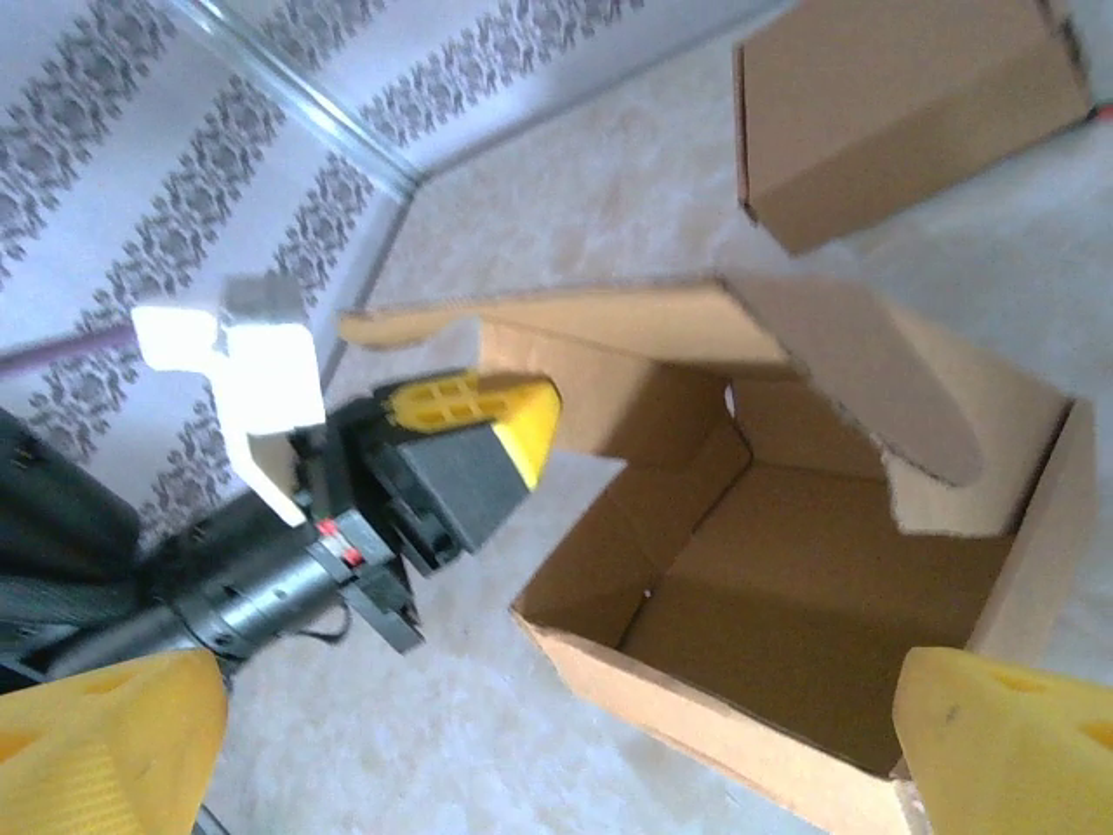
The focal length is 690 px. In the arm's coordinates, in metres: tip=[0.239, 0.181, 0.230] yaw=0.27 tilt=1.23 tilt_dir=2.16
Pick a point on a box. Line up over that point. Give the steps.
Box: at (875, 103)
Where the gripper would land: (882, 792)
Gap right in the picture ≈ 0.071 m
Gap up in the picture ≈ 0.300 m
Picture right, in the arm's axes = (cos(yaw), sin(yaw)) = (cos(0.27), sin(0.27)) = (0.964, 0.267)
Picture up, in the arm's axes = (-sin(yaw), cos(yaw)) = (-0.267, 0.964)
Move = gap right × picture right + gap up × picture up = 0.071 × (0.964, 0.267) + 0.300 × (-0.267, 0.964) = (-0.012, 0.308) m
New position = tip + move = (0.239, 0.181) + (-0.012, 0.308) = (0.227, 0.489) m
Length of the move = √((-0.012)² + 0.308²) = 0.308 m
Already lined up (within 0.02 m)? 0.308 ≥ 0.02, so no
